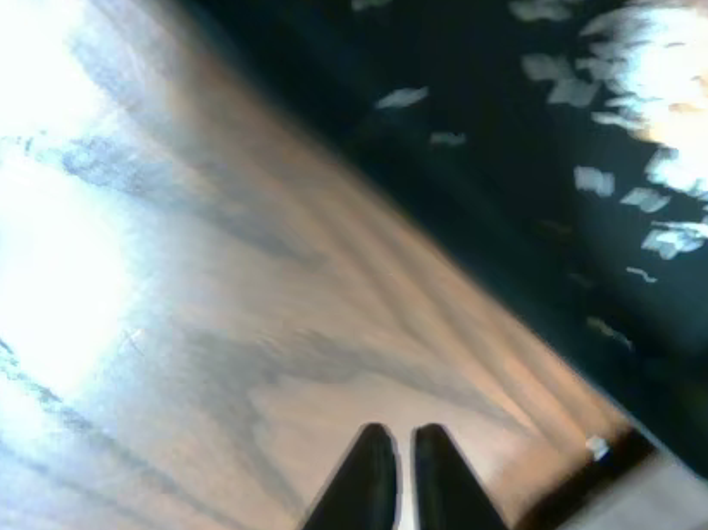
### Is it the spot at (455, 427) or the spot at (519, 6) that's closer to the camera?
spot at (519, 6)

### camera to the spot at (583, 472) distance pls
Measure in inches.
7.9

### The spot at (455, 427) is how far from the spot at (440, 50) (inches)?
4.5

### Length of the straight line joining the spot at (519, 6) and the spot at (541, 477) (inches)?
6.4

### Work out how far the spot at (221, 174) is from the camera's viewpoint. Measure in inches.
4.5

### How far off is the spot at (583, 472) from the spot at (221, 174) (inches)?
6.7

